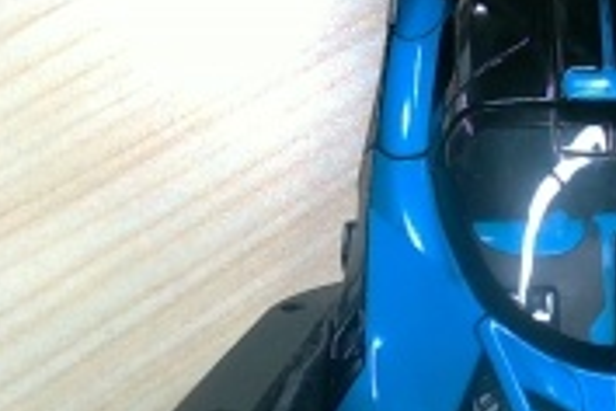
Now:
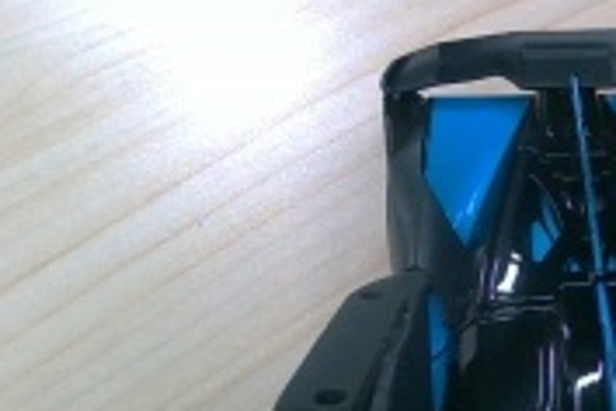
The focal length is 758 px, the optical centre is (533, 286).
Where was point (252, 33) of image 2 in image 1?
out of view
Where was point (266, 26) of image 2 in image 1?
out of view
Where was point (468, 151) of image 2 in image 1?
out of view
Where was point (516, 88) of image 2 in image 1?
out of view
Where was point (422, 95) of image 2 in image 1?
out of view
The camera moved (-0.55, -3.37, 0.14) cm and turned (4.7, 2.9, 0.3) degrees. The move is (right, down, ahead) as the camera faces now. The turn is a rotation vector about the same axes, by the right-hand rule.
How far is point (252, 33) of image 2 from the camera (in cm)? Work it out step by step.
Same point in image 1: out of view, so can't triangulate
Depth by eye: about 19.1 cm
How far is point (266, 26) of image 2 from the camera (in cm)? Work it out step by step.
Same point in image 1: out of view, so can't triangulate
Depth by eye: about 19.2 cm
